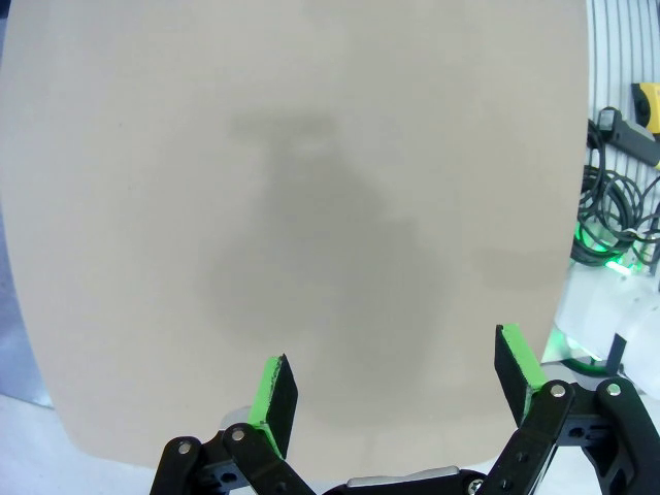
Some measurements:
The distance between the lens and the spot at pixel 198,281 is 319mm.
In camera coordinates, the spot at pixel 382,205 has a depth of 312mm.
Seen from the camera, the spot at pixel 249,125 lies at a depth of 282mm.
